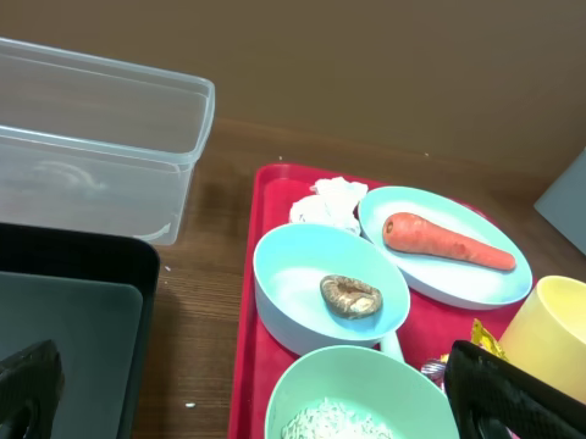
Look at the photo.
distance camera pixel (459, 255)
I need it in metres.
~0.420 metres
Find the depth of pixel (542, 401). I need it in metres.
~0.069 metres
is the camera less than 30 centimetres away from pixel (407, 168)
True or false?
false
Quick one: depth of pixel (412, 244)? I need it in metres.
~0.399 metres
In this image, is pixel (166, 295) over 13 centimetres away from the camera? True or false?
true
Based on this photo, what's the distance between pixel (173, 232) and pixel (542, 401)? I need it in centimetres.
~30.9 centimetres
